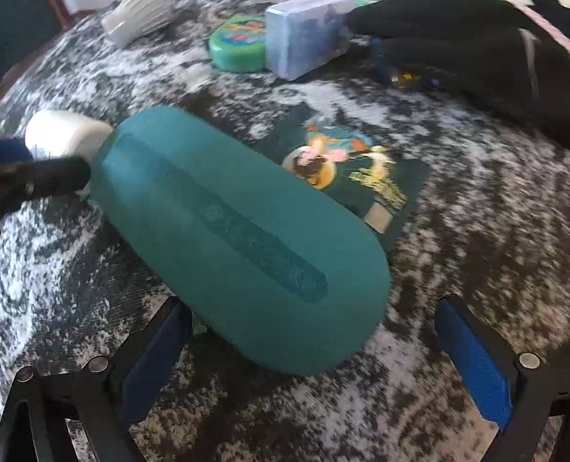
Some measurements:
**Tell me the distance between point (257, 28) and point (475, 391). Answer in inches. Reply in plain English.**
The Euclidean distance from point (257, 28) to point (475, 391) measures 9.9 in.

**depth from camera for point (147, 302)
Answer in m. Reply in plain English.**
Point (147, 302) appears at a camera distance of 0.133 m.

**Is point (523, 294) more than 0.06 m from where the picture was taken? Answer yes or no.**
Yes.

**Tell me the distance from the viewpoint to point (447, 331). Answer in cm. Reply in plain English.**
Point (447, 331) has a depth from the camera of 9.9 cm.

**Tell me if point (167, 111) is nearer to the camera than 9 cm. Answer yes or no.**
No.

